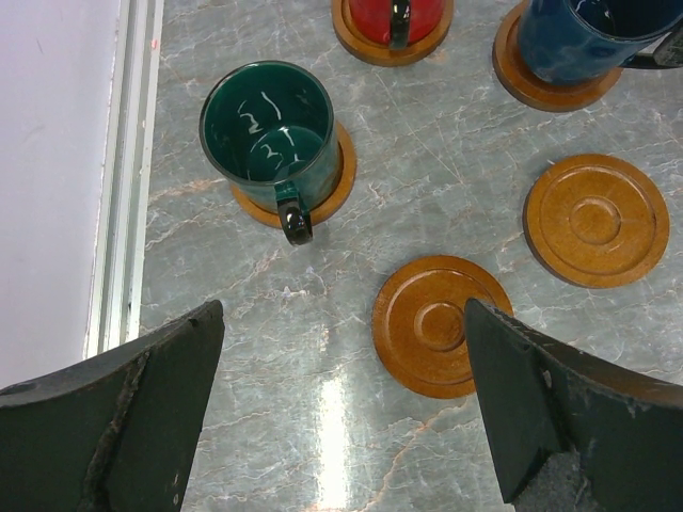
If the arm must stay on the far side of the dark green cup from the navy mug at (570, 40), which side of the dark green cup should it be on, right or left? left
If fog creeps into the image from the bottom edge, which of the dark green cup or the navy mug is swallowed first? the dark green cup
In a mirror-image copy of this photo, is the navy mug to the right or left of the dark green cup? left
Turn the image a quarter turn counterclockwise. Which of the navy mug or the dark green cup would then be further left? the navy mug
